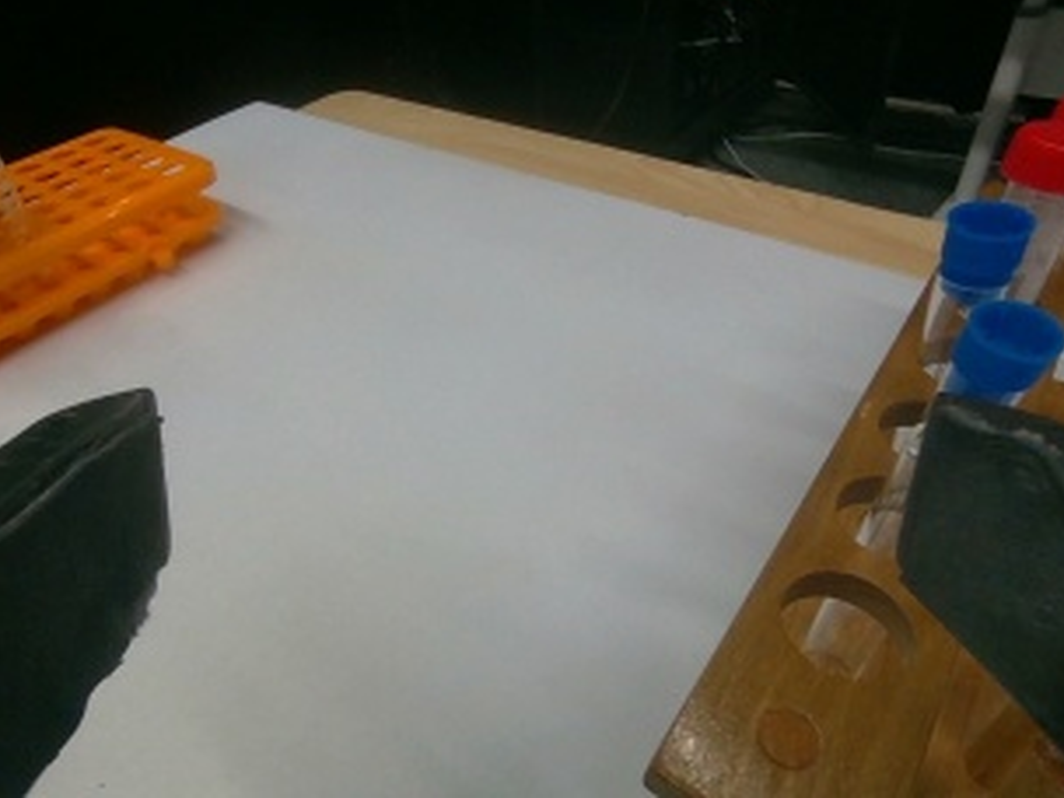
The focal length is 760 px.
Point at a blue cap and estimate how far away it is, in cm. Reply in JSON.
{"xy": [988, 225], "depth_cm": 16.6}
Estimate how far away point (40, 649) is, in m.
0.063
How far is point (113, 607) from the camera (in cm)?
7.4
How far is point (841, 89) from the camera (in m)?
1.637
